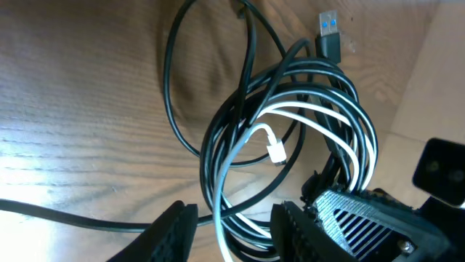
**Check the distance from my fingertips to the blue-tipped USB plug near 330,33. (in inches)**
12

**Check the distance from my fingertips to the white plug near 276,151. (in inches)**
3

